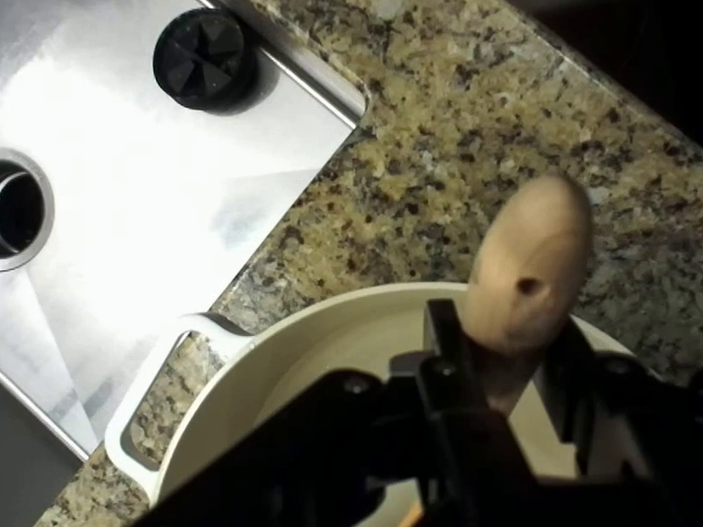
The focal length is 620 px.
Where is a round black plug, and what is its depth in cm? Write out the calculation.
Position in the image: (202, 60)
Opposite edges: (153, 59), (257, 59)
Size in the image = 257 − 153 = 104 px
Physical size ≈ 8.7 cm
Distance = focal length × physical size ÷ size in the image = 620 × 8.7 ÷ 104 = 51.9 cm
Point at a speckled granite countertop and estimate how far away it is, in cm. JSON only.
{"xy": [425, 148], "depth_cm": 35.5}
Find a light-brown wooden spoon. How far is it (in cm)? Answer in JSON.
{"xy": [532, 251], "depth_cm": 13.1}
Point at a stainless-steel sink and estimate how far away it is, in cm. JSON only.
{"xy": [112, 258], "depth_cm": 55.6}
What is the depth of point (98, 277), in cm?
55.7
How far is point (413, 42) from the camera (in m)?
0.356
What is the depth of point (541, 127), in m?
0.346
